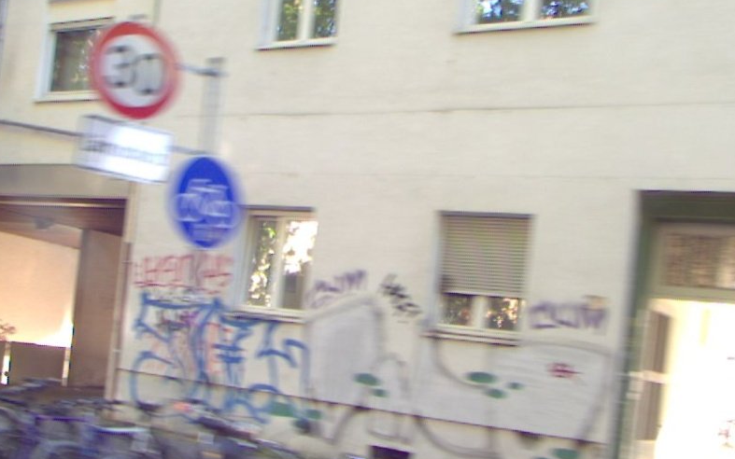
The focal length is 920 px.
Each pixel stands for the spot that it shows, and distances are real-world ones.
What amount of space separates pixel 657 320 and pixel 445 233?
2.58 m

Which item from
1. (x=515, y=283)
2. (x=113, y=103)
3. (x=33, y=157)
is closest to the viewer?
(x=113, y=103)

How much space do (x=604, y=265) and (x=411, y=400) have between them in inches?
102

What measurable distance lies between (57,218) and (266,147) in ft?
21.0

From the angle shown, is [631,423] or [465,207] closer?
[631,423]

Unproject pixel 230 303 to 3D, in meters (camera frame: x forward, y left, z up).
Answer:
(12.16, 1.84, -0.95)

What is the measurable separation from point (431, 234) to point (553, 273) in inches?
59.4

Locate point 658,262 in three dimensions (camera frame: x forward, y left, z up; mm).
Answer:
(10541, -3158, -381)

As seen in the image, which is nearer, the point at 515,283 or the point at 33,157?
the point at 515,283

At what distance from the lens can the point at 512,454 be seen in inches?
404

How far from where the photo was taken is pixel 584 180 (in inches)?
410

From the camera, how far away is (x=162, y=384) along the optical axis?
12.4 meters

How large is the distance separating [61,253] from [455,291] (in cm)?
1526

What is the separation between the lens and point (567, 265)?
10.3 meters

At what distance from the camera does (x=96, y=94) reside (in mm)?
5559

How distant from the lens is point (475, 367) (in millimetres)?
10592

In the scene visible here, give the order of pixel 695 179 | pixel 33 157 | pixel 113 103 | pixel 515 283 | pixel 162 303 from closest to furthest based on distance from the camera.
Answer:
1. pixel 113 103
2. pixel 695 179
3. pixel 515 283
4. pixel 162 303
5. pixel 33 157

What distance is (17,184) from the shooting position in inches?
569

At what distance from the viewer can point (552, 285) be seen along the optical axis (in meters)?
10.4

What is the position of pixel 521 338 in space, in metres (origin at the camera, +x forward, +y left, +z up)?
(10.49, -1.70, -1.19)

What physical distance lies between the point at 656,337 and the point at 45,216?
11.1 metres

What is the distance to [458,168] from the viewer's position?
36.2ft

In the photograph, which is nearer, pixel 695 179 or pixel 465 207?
pixel 695 179
